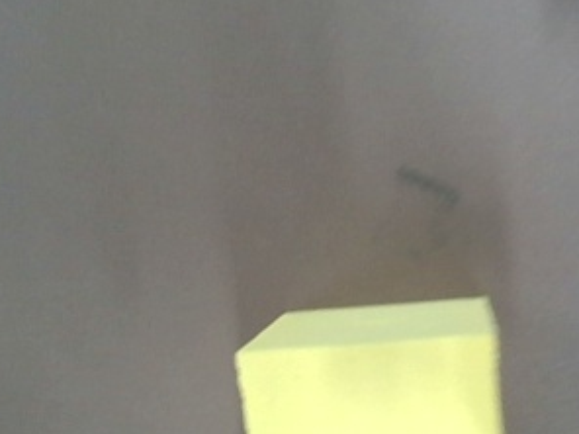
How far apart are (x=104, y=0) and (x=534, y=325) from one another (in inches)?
6.58

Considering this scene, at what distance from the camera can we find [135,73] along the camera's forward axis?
0.807 feet

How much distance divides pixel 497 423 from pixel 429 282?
6.7cm

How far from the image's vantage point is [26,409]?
0.843ft

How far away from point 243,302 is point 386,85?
0.264ft

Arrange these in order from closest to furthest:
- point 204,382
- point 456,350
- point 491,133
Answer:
point 456,350 → point 491,133 → point 204,382

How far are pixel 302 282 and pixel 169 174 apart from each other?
54mm

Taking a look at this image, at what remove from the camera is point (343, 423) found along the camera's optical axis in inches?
6.84

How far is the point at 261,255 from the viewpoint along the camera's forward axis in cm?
23.9

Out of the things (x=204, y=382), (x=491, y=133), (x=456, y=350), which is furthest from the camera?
(x=204, y=382)

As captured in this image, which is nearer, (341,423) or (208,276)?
(341,423)

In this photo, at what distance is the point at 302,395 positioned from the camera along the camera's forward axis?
17.5 centimetres

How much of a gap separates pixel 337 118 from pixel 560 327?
0.093 metres

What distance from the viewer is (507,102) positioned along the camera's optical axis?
0.730ft

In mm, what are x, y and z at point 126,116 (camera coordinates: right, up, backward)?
(-50, 31, -247)

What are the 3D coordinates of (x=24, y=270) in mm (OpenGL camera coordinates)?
(-85, -18, -255)

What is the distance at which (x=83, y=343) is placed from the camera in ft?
0.827

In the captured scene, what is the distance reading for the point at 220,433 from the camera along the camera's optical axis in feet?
0.801

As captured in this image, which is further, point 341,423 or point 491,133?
point 491,133

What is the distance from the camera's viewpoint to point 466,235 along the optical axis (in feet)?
0.742

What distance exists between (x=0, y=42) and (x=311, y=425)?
162 millimetres

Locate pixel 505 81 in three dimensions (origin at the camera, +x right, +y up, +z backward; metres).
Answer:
(0.065, 0.041, -0.223)

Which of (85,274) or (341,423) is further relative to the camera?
(85,274)
